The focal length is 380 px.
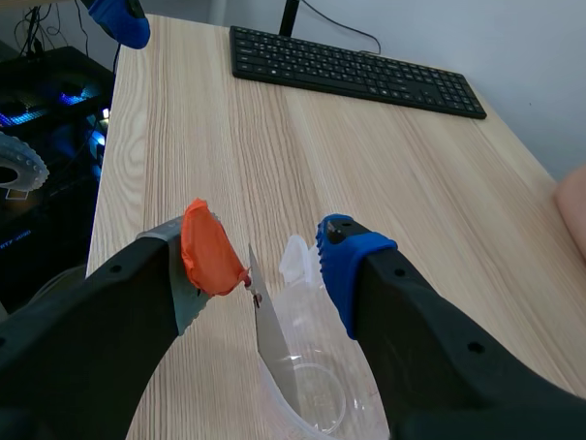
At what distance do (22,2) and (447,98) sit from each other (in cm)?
62.5

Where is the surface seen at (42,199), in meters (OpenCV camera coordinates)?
(-0.551, -0.046, 0.841)

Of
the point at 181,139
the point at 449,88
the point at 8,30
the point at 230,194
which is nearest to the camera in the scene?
the point at 230,194

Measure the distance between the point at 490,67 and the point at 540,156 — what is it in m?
0.20

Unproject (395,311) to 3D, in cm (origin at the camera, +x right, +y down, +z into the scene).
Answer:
(1.9, 1.7, 7.1)

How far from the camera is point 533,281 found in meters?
0.39

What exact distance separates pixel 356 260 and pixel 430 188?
400mm

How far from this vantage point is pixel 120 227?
307mm

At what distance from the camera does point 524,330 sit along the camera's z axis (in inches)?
13.56

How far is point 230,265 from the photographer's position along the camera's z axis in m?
0.09

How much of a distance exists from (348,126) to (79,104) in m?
0.58

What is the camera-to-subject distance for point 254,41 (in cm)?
54.4

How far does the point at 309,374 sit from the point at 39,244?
846mm

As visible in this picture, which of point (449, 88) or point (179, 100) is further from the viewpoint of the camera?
point (449, 88)

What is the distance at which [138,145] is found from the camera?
0.37 meters

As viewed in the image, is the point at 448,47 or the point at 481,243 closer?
the point at 481,243

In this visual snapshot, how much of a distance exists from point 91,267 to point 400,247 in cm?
27.1

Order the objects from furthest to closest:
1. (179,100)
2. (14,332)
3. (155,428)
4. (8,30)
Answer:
(8,30) → (179,100) → (155,428) → (14,332)

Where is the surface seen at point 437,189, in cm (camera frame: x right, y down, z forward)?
(17.5, -3.7, 45.4)

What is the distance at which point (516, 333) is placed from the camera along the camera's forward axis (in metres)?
0.34

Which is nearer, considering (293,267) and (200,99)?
(293,267)

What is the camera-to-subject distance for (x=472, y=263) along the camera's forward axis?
1.266 ft

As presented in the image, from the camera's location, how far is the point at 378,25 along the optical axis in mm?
747
